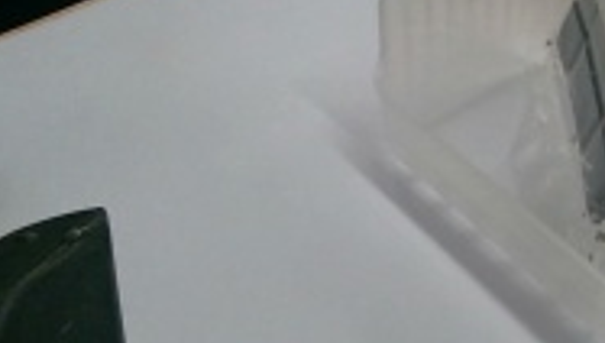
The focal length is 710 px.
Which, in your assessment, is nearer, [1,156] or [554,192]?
[554,192]

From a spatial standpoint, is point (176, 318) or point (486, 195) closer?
point (486, 195)

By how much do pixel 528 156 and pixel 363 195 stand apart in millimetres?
93

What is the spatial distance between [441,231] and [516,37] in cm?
14.3

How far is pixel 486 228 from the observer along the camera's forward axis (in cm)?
33.3

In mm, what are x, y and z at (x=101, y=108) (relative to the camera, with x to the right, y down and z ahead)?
(-120, -38, 452)

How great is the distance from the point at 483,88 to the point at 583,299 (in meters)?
0.168

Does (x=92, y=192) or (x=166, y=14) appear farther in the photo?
(x=166, y=14)

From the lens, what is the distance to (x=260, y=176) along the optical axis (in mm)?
394

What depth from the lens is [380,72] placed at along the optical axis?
1.186 feet

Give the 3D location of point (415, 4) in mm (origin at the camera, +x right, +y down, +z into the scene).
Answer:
(59, -85, 357)

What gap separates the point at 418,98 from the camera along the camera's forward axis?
39.4 centimetres

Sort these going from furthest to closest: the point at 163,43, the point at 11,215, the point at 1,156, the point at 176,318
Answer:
1. the point at 163,43
2. the point at 1,156
3. the point at 11,215
4. the point at 176,318

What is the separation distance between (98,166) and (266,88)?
4.28 inches

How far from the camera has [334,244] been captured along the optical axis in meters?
0.355

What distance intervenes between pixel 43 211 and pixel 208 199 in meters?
0.088

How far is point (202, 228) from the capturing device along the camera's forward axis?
1.227 ft

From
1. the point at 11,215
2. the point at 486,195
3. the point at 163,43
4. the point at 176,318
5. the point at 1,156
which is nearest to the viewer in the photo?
the point at 486,195

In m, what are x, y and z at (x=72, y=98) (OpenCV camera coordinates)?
(-0.140, -0.045, 0.462)

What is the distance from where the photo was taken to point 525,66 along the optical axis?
1.393 feet

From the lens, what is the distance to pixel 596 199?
0.302 metres

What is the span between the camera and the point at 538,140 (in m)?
0.379

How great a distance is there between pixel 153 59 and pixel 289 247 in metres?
0.188
